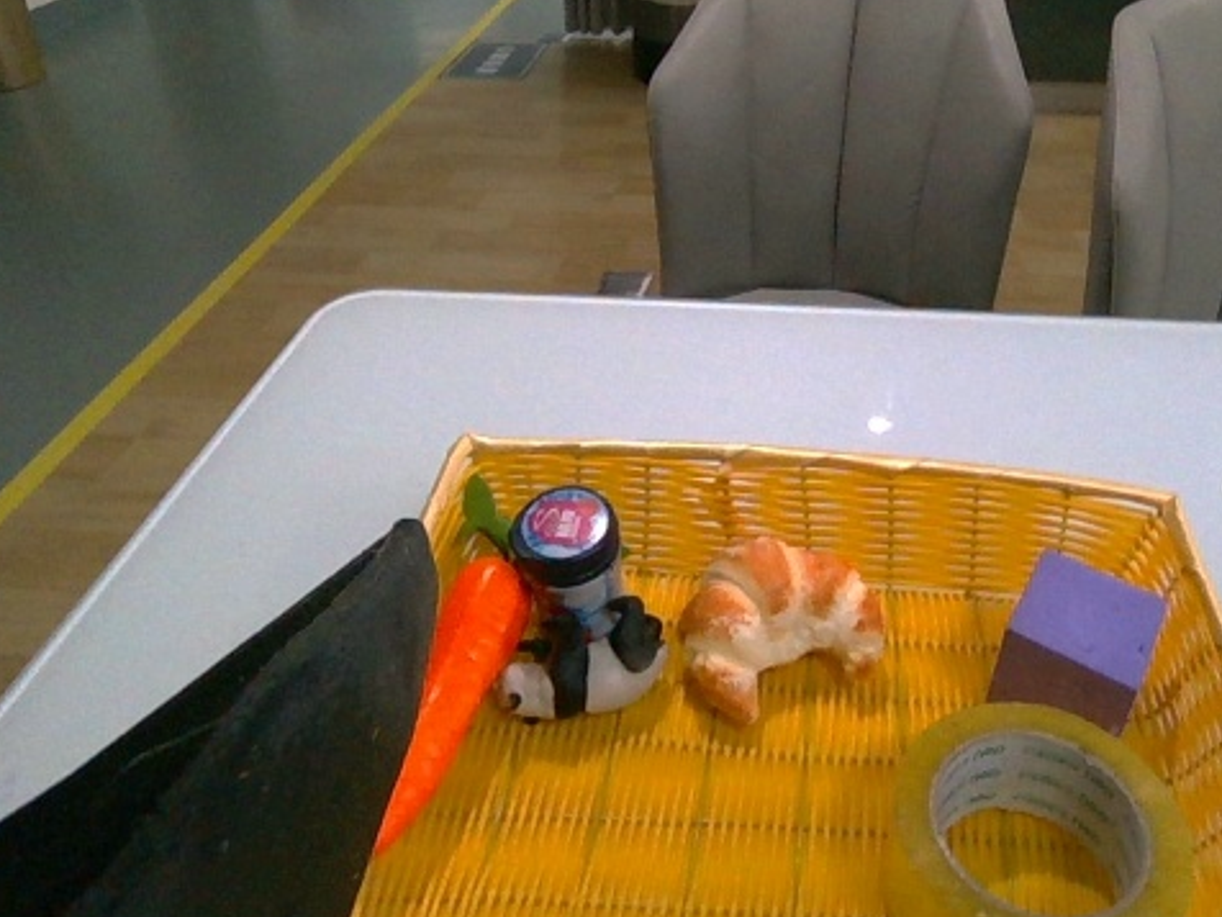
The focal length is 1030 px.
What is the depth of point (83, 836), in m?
0.062
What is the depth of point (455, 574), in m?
0.492
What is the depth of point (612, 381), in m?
0.741
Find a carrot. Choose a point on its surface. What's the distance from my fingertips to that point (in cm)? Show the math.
Where the fingertips would meet: pixel (831, 564), depth ≈ 10.2 cm
Carrot: pixel (458, 681), depth ≈ 43.2 cm
Forward = object depth - fingertip depth = 43.2 - 10.2 = 33.0 cm
Right of the fingertips ≈ -12.9 cm
Down from the fingertips ≈ 12.0 cm
Distance = sqrt(forward^2 + right^2 + down^2) = sqrt(33.0^2 + (-12.9)^2 + 12.0^2) = 37.4 cm
